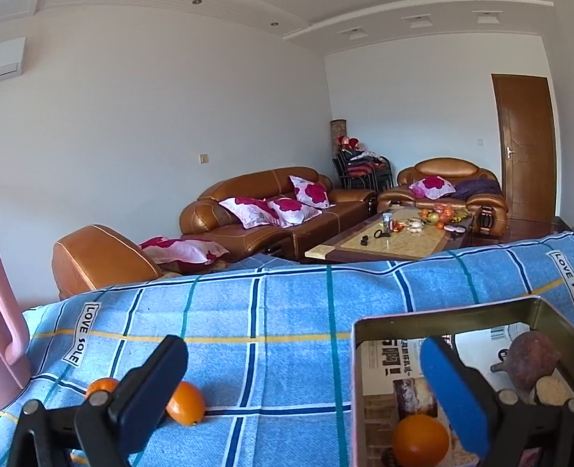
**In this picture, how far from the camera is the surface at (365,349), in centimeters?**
23cm

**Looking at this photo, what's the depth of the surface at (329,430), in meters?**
0.17m

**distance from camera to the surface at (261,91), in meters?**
3.20m

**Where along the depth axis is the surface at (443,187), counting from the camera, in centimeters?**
292cm

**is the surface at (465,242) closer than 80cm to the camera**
no

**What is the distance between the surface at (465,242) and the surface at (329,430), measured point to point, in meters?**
1.71m

